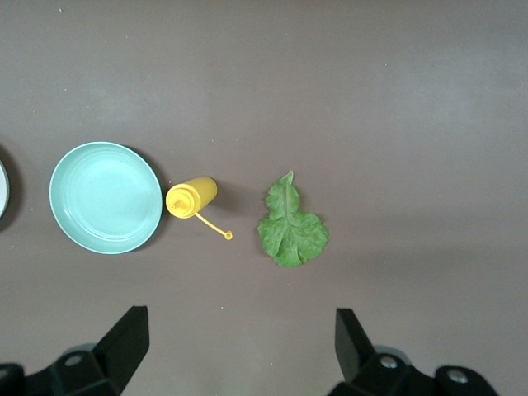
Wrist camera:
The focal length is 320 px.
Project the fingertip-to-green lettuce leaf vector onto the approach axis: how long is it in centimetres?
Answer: Roughly 39.8 cm.
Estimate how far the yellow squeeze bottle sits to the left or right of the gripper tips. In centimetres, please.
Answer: Left 8.9 cm.
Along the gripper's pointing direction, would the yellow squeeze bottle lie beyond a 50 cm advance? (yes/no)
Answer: No.
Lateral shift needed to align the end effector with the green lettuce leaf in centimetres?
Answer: Right 6.4 cm.
